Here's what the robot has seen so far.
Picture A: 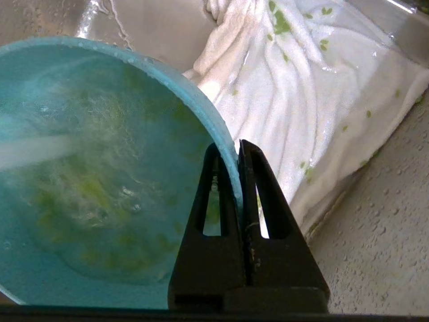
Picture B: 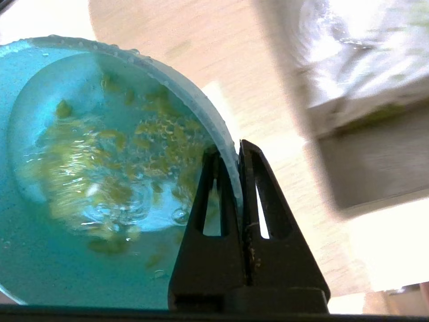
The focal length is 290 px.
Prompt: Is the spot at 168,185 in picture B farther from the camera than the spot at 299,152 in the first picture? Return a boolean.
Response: False

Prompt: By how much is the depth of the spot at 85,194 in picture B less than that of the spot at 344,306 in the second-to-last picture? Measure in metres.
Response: 0.106 m

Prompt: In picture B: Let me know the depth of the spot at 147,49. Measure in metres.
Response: 0.246 m

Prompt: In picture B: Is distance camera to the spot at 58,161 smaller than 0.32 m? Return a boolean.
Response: True

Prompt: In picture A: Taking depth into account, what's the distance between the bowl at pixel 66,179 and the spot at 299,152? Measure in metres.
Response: 0.258 m

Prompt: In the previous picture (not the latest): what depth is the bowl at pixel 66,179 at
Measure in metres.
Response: 0.152 m

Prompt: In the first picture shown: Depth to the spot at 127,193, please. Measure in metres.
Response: 0.157 m

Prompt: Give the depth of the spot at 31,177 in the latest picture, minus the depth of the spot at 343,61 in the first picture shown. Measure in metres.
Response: -0.176 m

